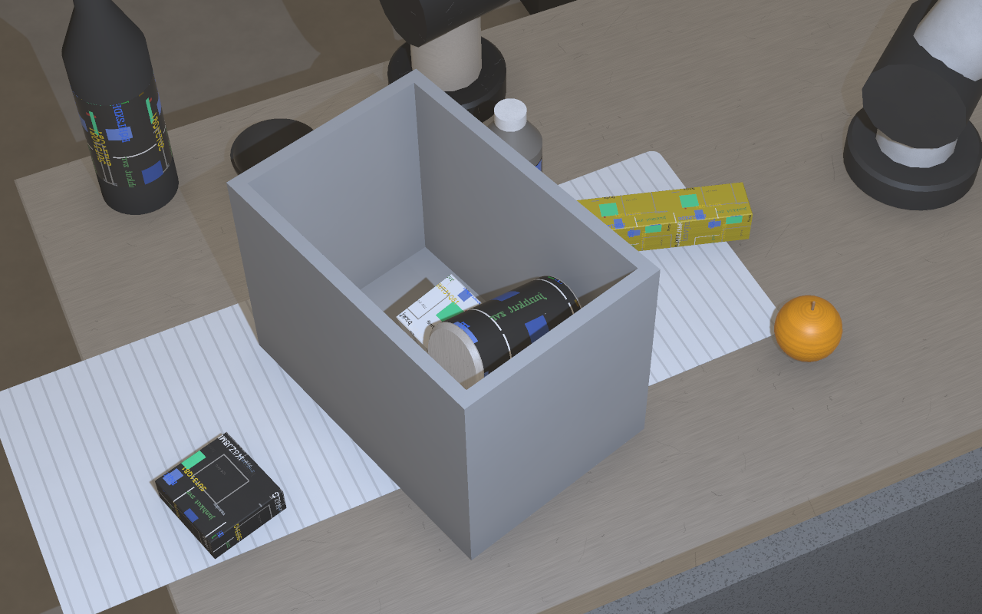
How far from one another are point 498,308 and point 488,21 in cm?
162.5

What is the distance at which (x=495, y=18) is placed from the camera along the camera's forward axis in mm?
2907

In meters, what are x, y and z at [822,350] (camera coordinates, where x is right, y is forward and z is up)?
(0.293, 1.492, -0.038)

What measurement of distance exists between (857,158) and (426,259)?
430 mm

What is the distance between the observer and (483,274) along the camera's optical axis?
5.058 ft

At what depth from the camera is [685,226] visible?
5.213 feet

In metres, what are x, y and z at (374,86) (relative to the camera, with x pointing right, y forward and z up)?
(-0.122, 1.754, 0.230)

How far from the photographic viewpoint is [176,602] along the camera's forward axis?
1.38 metres

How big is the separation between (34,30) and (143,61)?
4.869 ft

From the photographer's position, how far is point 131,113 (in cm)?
154.5

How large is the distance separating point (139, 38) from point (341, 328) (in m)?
0.37

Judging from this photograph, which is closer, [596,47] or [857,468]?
[857,468]

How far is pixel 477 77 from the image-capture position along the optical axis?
1708 mm

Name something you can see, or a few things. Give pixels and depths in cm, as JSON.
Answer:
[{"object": "box", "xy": [677, 216], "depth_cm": 158.7}]

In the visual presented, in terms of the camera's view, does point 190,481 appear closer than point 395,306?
Yes

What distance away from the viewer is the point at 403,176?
4.975 feet

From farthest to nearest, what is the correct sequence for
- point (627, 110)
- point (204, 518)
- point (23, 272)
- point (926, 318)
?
point (23, 272)
point (627, 110)
point (926, 318)
point (204, 518)

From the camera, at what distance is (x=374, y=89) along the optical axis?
1751mm
